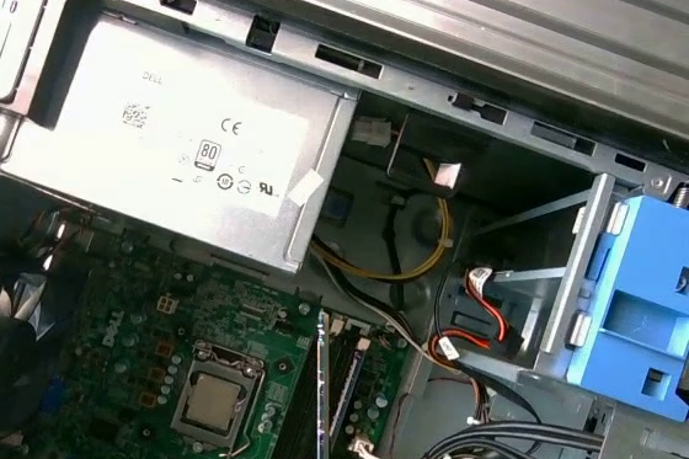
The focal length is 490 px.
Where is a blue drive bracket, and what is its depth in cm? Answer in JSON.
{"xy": [630, 361], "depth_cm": 19.1}
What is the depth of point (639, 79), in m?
0.18
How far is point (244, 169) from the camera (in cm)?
20.2
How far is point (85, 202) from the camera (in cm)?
21.6
